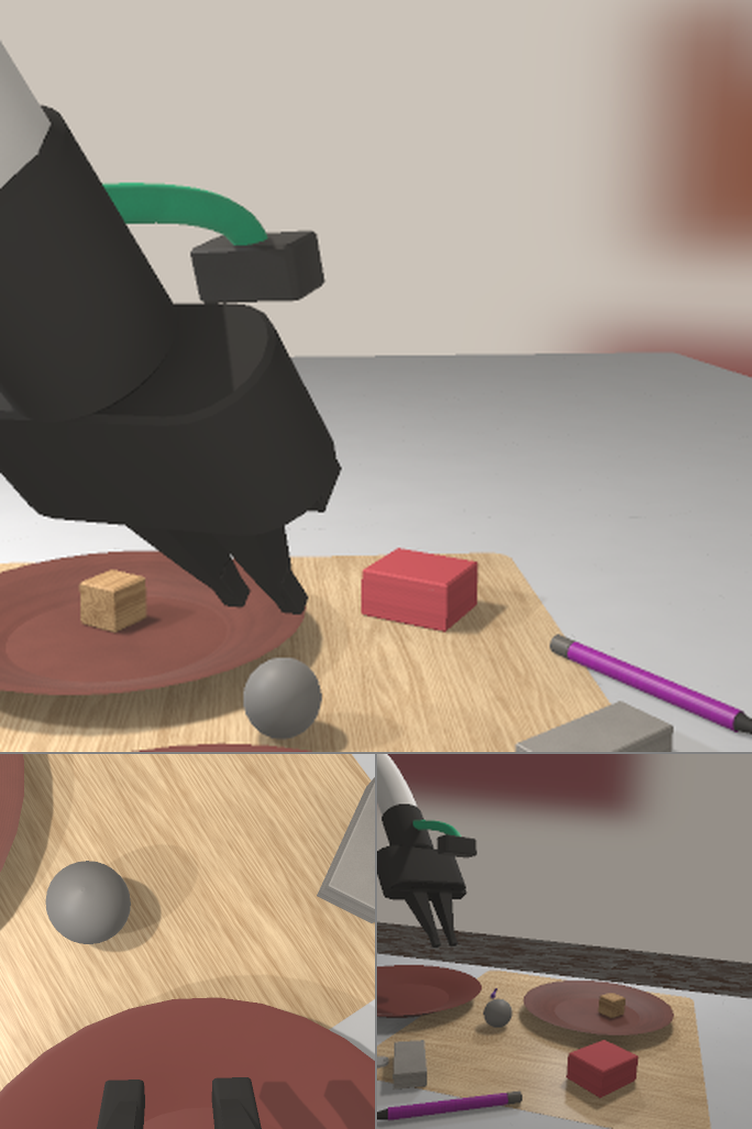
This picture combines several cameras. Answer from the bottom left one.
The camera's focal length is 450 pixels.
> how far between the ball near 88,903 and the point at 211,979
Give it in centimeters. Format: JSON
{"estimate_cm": 7.6}
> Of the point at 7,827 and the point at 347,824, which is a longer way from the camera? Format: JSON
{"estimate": "point at 347,824"}
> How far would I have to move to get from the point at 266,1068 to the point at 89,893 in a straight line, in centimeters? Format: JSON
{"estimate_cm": 11.5}
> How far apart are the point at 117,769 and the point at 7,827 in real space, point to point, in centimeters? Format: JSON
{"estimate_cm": 7.2}
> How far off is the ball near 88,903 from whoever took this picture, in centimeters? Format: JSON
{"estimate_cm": 19.6}
